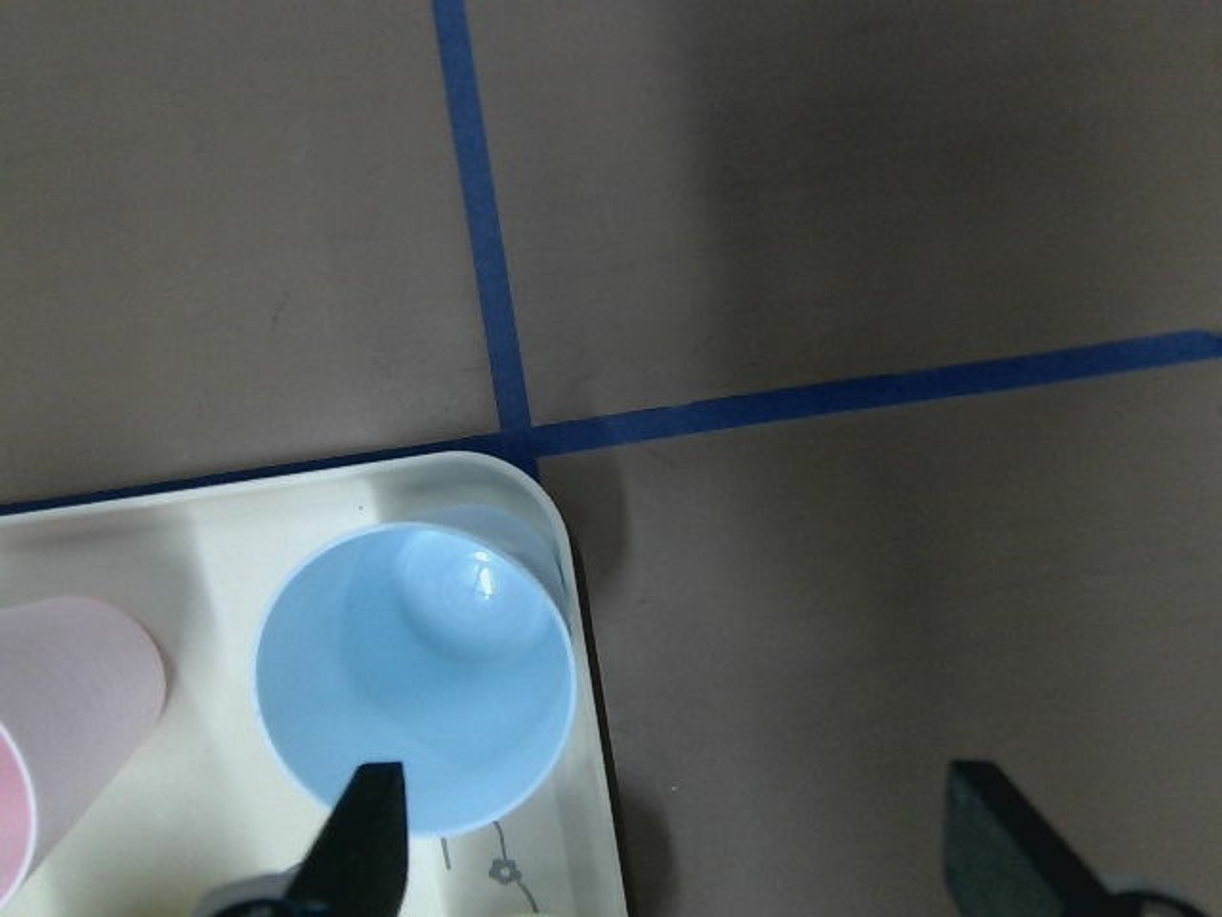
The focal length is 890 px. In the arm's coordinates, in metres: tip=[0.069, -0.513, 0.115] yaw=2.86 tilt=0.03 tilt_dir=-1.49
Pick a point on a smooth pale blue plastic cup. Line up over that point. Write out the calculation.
Smooth pale blue plastic cup: pixel (417, 648)
Spot straight below the gripper: (661, 606)
Gap right in the picture ≈ -0.077 m
Gap up in the picture ≈ -0.010 m
Picture right, in the arm's axes = (cos(yaw), sin(yaw)) = (cos(2.86), sin(2.86)) = (-0.961, 0.278)
Picture up, in the arm's axes = (-sin(yaw), cos(yaw)) = (-0.278, -0.961)
Move = gap right × picture right + gap up × picture up = -0.077 × (-0.961, 0.278) + (-0.010) × (-0.278, -0.961) = (0.077, -0.012) m
New position = tip + move = (0.069, -0.513) + (0.077, -0.012) = (0.146, -0.525) m
Length of the move = √(0.077² + (-0.012)²) = 0.078 m
Already lined up (within 0.02 m)? 0.078 ≥ 0.02, so no
